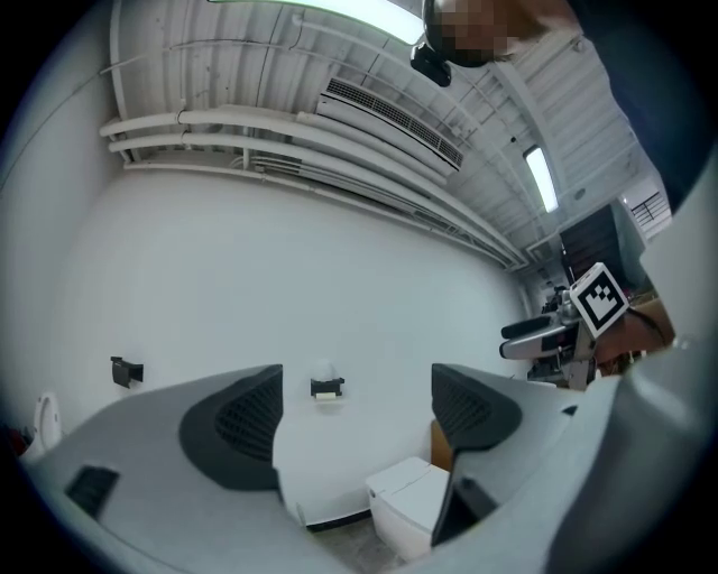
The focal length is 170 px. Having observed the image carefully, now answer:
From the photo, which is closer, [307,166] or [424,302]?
[307,166]

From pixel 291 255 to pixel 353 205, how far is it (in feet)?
2.498

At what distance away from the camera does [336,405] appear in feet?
2.652

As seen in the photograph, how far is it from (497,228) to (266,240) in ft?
10.084

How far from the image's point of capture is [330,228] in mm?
1230

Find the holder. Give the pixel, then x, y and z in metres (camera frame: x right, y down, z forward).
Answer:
(327, 388), at (-0.180, 0.547, 0.772)

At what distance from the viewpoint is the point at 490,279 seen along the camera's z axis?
2.266m

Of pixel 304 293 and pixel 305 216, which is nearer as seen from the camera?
pixel 304 293

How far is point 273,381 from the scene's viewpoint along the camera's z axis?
6.8 cm

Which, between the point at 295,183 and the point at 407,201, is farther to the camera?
the point at 407,201

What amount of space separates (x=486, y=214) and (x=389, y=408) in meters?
2.575

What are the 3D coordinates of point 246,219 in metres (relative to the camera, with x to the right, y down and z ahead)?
(-0.770, -0.421, 0.952)

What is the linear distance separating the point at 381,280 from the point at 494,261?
2688mm

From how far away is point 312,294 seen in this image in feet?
3.238

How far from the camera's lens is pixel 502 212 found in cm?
186.3

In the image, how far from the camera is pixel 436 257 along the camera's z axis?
1.727 m

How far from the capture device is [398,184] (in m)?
1.265

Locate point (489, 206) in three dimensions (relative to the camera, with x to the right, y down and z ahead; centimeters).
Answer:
(169.4, -100.6, 181.5)
